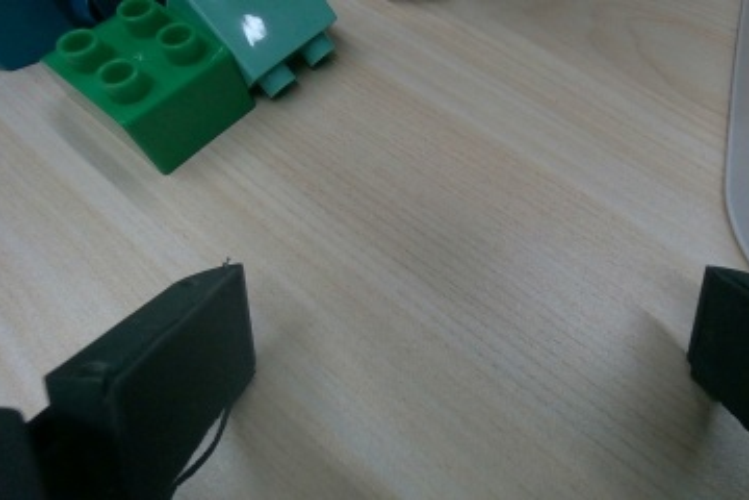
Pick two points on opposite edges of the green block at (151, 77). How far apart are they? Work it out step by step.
Physical size: about 2.9 cm
Edge pixels: (112, 120), (196, 30)
Apparent size = sqrt((196 - 112)^2 + (120 - 30)^2) = 123 px
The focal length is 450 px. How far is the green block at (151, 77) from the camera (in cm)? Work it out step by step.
Distance = focal length * physical size / apparent size = 450 * 2.9 / 123 = 10.6 cm
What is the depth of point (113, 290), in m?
0.105
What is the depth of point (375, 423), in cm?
9.1
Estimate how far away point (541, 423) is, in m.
0.091
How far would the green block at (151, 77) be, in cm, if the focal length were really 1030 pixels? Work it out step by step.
Distance = focal length * physical size / apparent size = 1030 * 2.9 / 123 = 24.3 cm
